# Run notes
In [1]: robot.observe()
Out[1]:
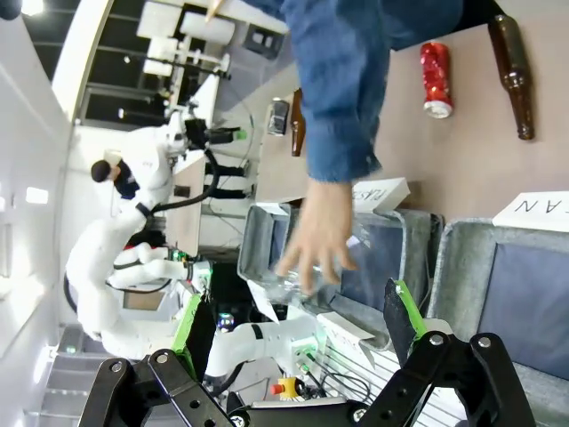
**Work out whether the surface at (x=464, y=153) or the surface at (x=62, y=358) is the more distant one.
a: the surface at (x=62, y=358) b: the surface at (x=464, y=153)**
a

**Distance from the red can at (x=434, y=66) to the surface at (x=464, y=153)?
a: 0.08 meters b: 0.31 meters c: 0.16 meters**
c

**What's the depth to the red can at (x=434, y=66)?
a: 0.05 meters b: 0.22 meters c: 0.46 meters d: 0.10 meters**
c

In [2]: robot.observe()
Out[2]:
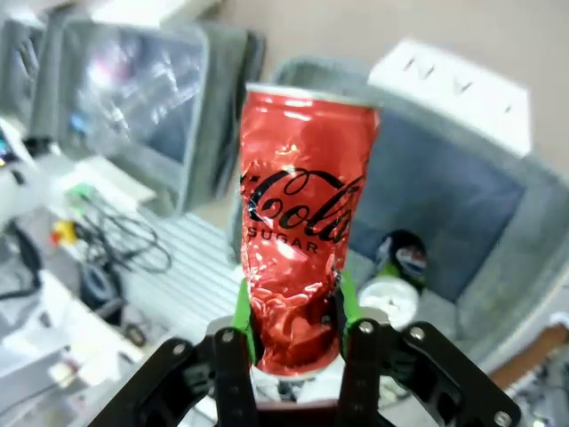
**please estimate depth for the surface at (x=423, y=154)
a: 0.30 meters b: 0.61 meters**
a

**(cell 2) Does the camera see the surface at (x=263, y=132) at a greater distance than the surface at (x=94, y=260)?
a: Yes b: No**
b

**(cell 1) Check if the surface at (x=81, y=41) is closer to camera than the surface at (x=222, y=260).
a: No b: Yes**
a

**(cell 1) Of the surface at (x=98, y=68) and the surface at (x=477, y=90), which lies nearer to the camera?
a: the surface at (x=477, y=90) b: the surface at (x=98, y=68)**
a

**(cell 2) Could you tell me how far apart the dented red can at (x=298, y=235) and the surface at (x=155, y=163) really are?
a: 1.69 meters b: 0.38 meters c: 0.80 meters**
b

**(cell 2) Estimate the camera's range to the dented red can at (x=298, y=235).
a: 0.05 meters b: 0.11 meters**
b

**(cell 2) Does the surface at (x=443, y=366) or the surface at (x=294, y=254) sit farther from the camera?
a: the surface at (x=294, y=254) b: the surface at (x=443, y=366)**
a

